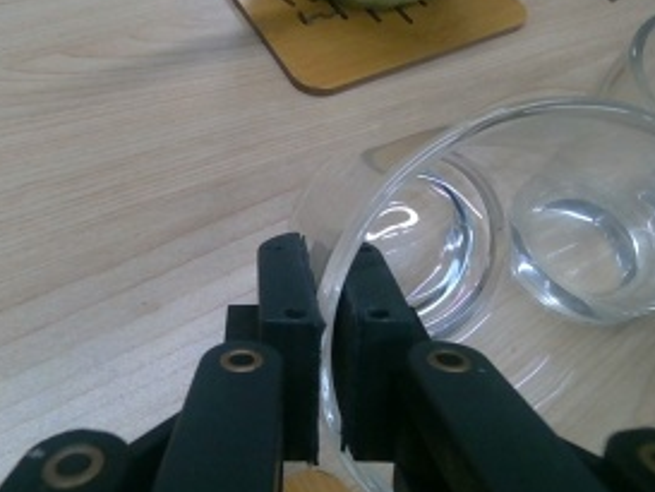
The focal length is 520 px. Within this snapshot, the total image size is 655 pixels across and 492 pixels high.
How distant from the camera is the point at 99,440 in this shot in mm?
59

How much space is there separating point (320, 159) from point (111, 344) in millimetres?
109

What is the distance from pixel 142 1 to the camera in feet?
0.775

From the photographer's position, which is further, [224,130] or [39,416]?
[224,130]

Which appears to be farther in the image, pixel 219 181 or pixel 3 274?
pixel 219 181

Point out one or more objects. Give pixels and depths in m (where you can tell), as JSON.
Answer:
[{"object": "clear glass cup", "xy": [591, 260]}, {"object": "wooden coaster", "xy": [375, 34], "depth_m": 0.251}]

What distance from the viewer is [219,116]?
0.703 ft

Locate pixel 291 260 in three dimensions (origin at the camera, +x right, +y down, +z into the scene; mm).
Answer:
(-7, 3, 102)

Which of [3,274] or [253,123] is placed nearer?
[3,274]

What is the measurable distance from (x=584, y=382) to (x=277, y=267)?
14.1cm

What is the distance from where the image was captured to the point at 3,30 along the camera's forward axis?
0.211m

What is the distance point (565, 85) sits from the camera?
0.269 metres

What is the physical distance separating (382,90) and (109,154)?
4.89 inches

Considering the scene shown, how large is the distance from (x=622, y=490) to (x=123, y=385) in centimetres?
13.8

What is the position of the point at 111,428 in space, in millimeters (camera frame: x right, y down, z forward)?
(-66, 56, 151)

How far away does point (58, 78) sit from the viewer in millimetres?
206

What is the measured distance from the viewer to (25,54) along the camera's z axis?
208mm

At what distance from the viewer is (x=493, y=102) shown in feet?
0.830
